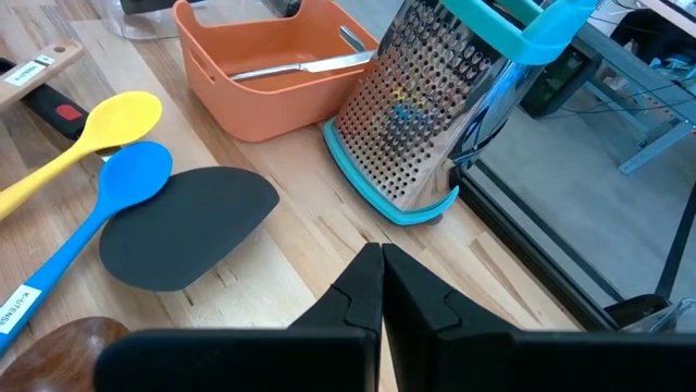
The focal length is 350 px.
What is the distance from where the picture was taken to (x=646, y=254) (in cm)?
201.5

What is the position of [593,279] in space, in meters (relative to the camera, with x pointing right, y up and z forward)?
(1.224, -0.407, 1.754)

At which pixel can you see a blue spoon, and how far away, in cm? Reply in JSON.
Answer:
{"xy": [103, 207], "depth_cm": 25.8}

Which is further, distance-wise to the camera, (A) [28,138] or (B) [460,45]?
(A) [28,138]

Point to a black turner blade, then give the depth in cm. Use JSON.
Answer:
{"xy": [186, 240], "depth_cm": 25.3}

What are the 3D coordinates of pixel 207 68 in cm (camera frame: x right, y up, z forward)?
(-12.6, 11.5, 31.3)

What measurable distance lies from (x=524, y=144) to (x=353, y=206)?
2.274 m

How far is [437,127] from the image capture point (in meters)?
0.285

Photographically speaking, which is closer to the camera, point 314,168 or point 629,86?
point 314,168

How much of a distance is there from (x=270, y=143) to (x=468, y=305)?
1.102 feet

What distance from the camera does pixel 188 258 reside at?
0.241m

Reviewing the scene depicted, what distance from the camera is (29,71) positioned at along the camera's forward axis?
288mm

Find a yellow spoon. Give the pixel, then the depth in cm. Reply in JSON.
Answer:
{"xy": [94, 124], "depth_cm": 27.9}

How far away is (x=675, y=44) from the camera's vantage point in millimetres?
2281

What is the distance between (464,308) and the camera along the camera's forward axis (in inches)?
2.53

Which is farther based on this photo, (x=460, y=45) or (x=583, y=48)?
(x=583, y=48)

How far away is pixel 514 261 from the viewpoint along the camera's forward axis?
1.299 ft

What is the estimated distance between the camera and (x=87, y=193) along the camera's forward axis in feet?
0.913

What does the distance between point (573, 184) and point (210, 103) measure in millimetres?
2418

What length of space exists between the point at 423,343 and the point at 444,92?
241 mm
